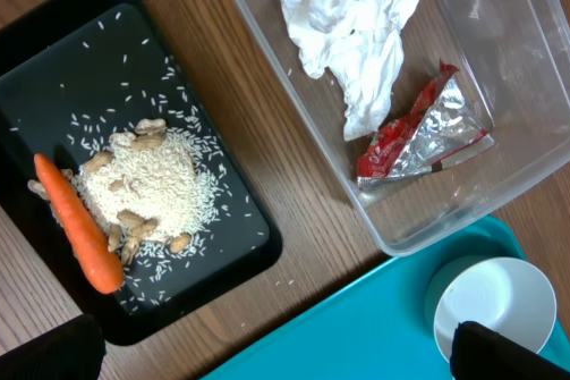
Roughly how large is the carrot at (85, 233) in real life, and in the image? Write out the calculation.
Physical span ~ 12.9 cm
Edge pixels: (48, 159), (114, 291)
Apparent span = sqrt((114 - 48)**2 + (291 - 159)**2) = 148 px
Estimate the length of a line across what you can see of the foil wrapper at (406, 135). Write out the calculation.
Physical span ~ 10.7 cm
Edge pixels: (358, 161), (467, 104)
Apparent span = sqrt((467 - 358)**2 + (161 - 104)**2) = 123 px
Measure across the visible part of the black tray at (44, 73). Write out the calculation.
Physical span ~ 27.6 cm
Edge pixels: (14, 23), (189, 312)
Apparent span = sqrt((189 - 14)**2 + (312 - 23)**2) = 338 px
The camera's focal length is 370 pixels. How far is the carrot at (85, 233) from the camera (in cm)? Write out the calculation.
Distance = focal length * physical span / apparent span = 370 * 12.9 / 148 = 32.2 cm
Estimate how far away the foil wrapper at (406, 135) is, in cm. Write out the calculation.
Distance = focal length * physical span / apparent span = 370 * 10.7 / 123 = 32.2 cm
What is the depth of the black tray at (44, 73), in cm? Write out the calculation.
Distance = focal length * physical span / apparent span = 370 * 27.6 / 338 = 30.2 cm
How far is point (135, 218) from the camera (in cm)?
33.3
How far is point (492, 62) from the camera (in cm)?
32.3
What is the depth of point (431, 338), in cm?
39.3
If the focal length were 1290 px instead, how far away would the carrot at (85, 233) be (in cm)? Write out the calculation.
Distance = focal length * physical span / apparent span = 1290 * 12.9 / 148 = 112.4 cm
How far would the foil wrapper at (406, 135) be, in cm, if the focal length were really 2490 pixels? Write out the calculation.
Distance = focal length * physical span / apparent span = 2490 * 10.7 / 123 = 216.6 cm
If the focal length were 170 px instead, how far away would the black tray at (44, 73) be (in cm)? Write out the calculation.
Distance = focal length * physical span / apparent span = 170 * 27.6 / 338 = 13.9 cm
